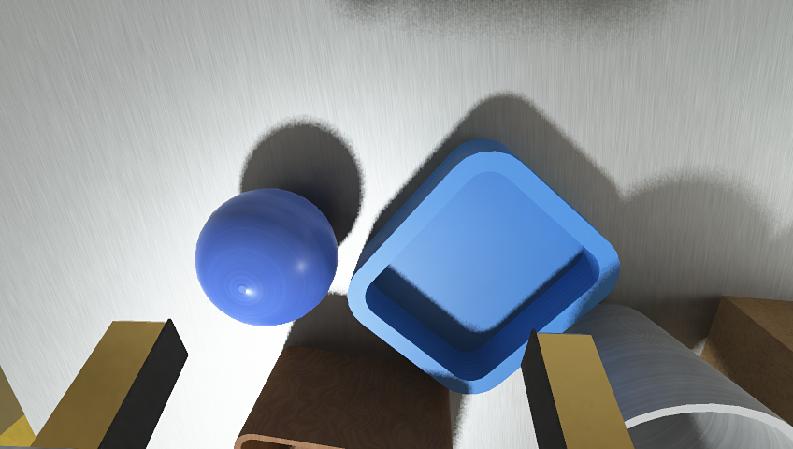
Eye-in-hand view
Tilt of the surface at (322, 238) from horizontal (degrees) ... 76
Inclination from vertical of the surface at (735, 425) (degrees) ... 9
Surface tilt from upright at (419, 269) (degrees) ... 90
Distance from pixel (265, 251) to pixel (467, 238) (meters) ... 0.088
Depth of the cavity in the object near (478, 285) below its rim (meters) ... 0.021
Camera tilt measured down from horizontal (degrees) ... 69
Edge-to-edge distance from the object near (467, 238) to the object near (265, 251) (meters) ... 0.007
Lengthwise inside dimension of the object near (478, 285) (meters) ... 0.080
